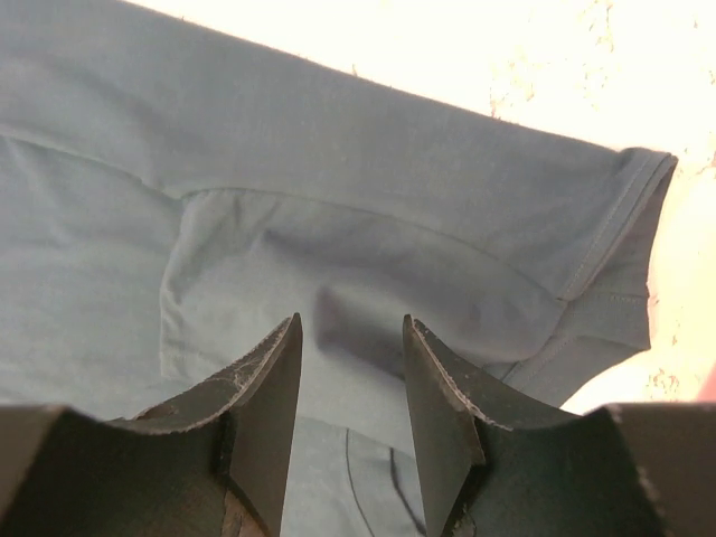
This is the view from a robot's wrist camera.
How far is the hemmed sleeve @ column 627, row 246 displaced sideways from the gripper fingers, in cm? Format: JSON Use signs: + is right.
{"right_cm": 13.7}
Quick check: fingertips to the hemmed sleeve @ column 627, row 246, along the approach axis, how far, in cm? Format: JSON
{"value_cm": 6.7}
How much further along its pointing direction must the tool tip go to reach the level of the t-shirt @ column 280, row 168, in cm? Format: JSON
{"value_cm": 12.3}
Sideways distance, fingertips to the t-shirt @ column 280, row 168, in cm? Format: JSON Count right as positive.
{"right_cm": -4.0}
